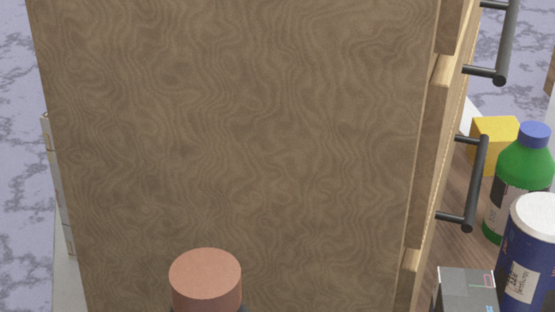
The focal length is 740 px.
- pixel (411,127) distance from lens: 436 mm
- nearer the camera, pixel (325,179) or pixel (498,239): pixel (325,179)
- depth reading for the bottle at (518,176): 721 mm
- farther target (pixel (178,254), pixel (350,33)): pixel (178,254)
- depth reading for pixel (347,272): 520 mm
